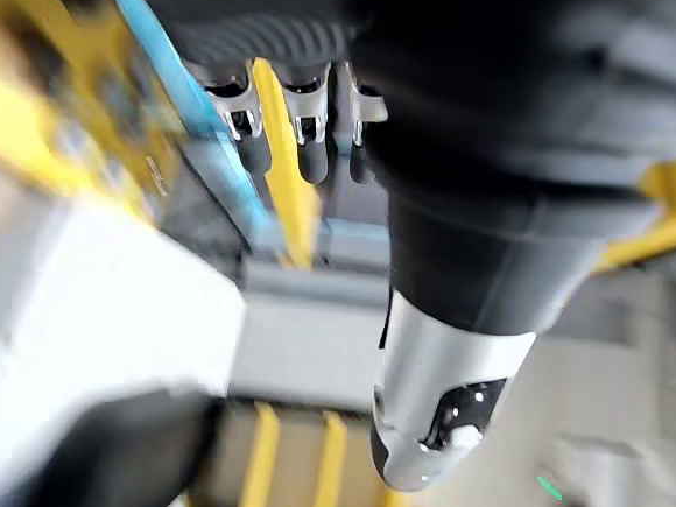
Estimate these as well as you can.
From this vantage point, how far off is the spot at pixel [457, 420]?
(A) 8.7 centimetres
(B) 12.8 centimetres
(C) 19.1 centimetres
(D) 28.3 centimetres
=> (B) 12.8 centimetres
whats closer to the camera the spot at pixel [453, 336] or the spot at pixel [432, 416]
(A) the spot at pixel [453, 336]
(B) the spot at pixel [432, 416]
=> (A) the spot at pixel [453, 336]
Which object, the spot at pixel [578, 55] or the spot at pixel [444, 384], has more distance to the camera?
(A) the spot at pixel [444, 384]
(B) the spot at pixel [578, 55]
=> (A) the spot at pixel [444, 384]
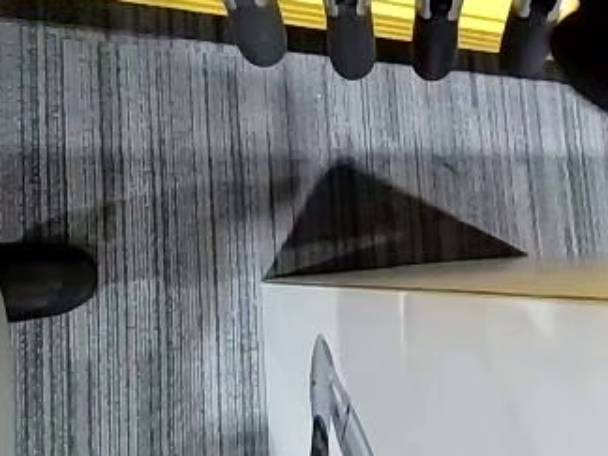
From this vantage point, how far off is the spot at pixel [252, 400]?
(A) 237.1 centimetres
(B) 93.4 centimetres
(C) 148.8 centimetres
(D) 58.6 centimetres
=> (D) 58.6 centimetres
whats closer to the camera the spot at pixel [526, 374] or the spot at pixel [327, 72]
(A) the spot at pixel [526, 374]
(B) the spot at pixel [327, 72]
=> (A) the spot at pixel [526, 374]
